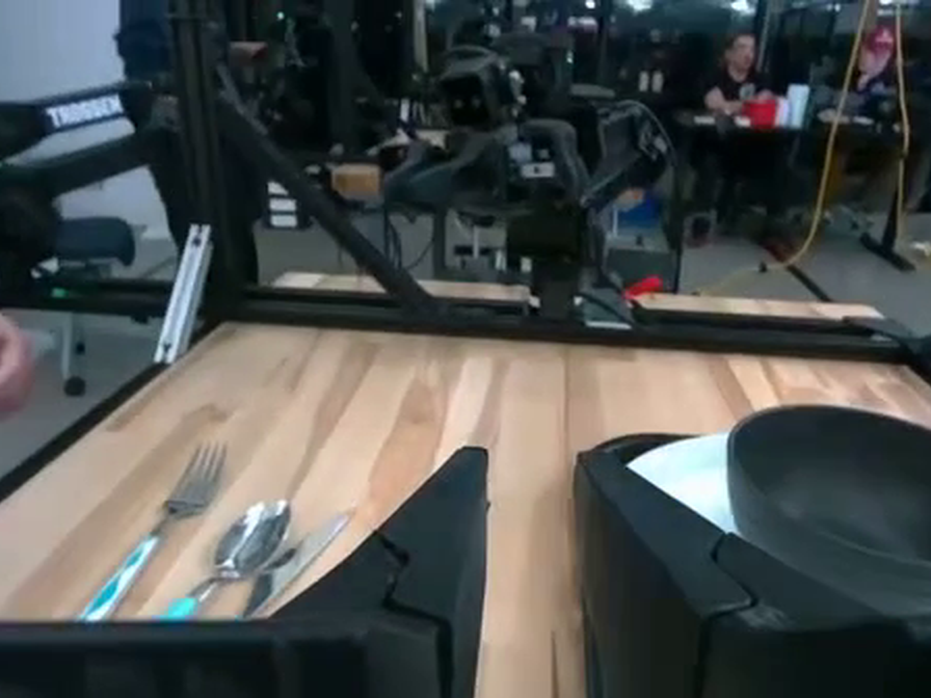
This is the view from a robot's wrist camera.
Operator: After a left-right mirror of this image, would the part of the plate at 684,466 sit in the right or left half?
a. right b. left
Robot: b
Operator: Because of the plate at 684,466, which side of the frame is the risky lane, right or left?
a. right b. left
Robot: a
